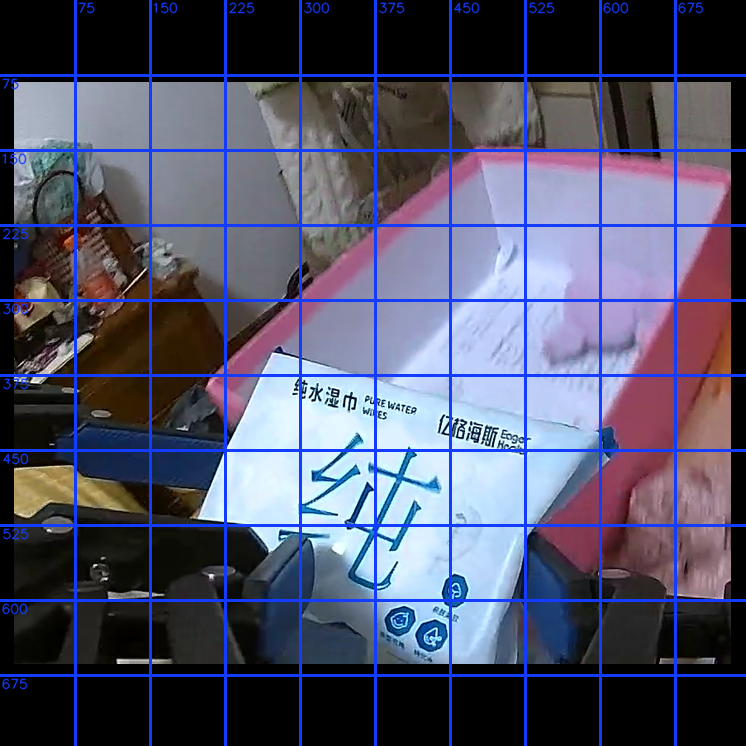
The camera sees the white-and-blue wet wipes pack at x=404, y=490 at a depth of 15.9 cm.
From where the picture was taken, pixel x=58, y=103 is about 119.7 cm away.
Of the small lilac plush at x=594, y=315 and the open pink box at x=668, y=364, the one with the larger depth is the small lilac plush.
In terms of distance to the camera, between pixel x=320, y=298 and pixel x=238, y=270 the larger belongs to pixel x=238, y=270.
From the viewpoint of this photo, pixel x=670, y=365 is 28.3 cm away.
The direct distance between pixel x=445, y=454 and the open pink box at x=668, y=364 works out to 17.8 cm.
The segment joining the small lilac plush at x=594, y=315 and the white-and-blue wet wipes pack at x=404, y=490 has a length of 28.1 cm.
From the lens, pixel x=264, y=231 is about 166.7 cm away.
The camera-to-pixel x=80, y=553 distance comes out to 11.7 cm.
